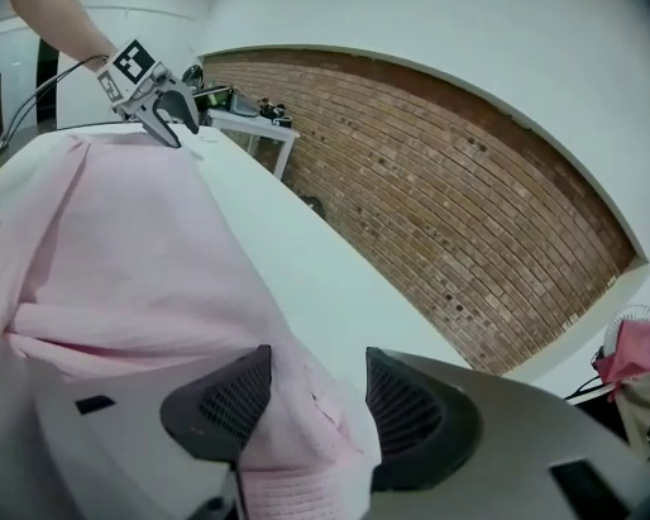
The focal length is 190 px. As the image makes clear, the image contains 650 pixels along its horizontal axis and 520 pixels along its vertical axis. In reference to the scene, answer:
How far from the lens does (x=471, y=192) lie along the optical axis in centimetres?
84.4

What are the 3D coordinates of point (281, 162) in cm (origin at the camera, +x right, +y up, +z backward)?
(-31.2, 70.8, -127.1)

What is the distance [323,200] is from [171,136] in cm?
125.0

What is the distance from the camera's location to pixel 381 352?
91 millimetres

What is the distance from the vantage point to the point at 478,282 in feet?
3.040

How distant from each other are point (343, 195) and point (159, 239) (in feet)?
4.269

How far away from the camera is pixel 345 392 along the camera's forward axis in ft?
0.417

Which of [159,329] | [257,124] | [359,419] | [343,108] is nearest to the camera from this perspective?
[159,329]

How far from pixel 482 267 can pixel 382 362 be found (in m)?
1.175

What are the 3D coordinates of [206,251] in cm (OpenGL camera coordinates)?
(-9.1, 0.7, -13.2)

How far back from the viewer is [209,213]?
0.200 metres

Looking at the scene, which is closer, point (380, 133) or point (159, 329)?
point (159, 329)

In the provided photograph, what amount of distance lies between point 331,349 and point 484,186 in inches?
44.65

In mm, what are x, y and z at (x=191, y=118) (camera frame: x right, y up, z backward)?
(-236, 255, -248)

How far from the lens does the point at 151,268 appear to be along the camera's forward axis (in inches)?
4.21

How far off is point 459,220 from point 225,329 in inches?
45.90

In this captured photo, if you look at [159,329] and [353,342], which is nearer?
[159,329]

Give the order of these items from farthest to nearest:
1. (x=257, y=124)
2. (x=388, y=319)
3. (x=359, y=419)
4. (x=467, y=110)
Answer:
(x=257, y=124) > (x=467, y=110) > (x=388, y=319) > (x=359, y=419)

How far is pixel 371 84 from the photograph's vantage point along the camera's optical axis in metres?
0.946

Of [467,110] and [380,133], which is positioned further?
[380,133]

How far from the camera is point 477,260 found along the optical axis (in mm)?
906

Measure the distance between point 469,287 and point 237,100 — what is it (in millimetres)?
1794

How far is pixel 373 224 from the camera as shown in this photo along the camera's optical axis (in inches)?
48.79
